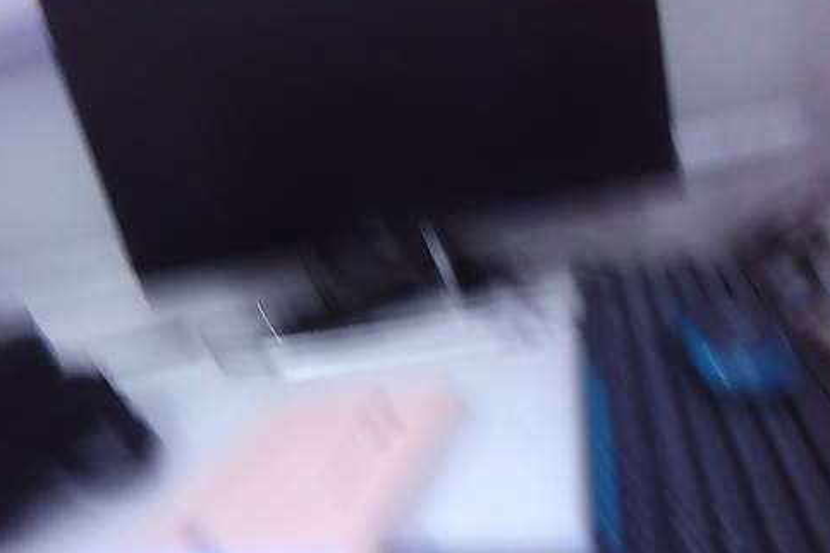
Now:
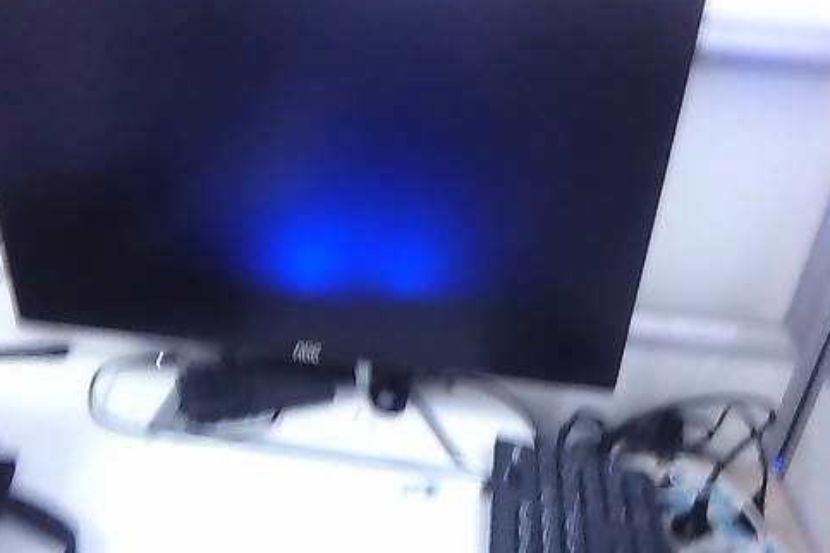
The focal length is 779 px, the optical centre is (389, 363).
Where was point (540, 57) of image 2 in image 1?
out of view
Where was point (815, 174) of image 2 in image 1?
out of view
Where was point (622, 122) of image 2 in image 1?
out of view
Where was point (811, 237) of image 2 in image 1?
out of view
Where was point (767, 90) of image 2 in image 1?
out of view
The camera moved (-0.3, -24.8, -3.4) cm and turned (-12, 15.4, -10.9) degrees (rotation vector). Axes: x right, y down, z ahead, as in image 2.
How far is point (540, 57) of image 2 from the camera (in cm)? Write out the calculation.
In image 1: out of view, so can't triangulate
Depth by eye ≈ 54.7 cm
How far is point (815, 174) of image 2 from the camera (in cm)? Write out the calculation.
In image 1: out of view, so can't triangulate
Depth by eye ≈ 69.8 cm
